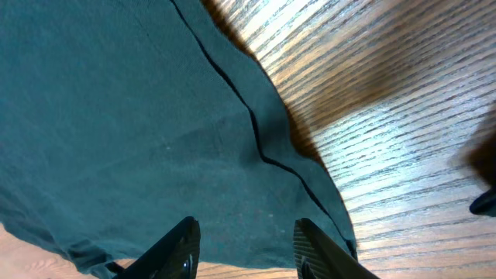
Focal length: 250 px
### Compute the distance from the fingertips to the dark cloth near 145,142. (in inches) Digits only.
3.9

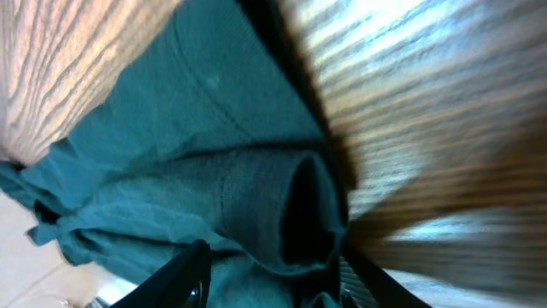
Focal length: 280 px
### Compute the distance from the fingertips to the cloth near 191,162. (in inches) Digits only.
1.7

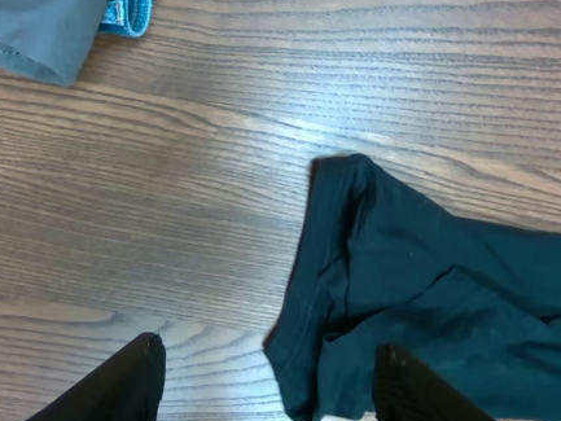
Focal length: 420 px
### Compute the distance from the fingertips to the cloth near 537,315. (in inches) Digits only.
12.5

